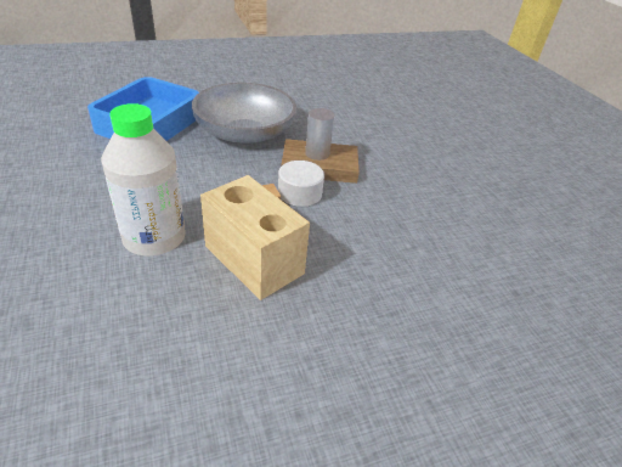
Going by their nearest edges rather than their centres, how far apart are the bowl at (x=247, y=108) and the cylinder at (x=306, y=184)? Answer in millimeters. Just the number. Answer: 61
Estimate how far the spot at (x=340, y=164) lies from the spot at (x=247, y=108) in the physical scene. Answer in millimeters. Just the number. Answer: 180
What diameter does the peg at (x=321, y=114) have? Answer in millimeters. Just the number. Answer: 29
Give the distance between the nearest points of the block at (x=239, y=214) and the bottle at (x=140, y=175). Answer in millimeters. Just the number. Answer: 23
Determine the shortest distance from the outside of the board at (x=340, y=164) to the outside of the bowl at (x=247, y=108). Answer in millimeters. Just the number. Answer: 8
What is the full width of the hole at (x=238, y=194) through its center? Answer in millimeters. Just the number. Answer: 25
